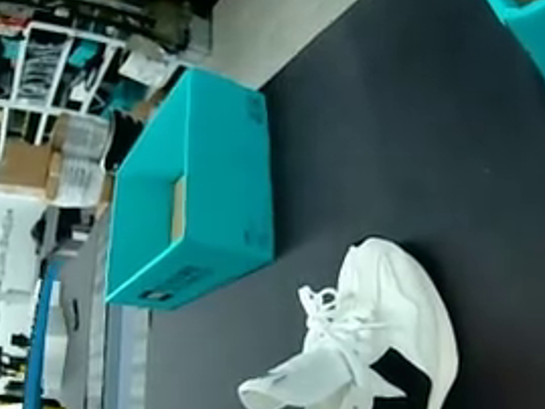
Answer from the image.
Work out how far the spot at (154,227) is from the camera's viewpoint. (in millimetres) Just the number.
880
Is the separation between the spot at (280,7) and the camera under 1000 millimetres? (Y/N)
N
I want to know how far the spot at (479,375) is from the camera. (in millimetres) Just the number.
304
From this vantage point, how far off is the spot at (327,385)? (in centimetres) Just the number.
27.8
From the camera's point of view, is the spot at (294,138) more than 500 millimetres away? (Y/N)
Y
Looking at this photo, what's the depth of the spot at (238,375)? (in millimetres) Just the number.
581
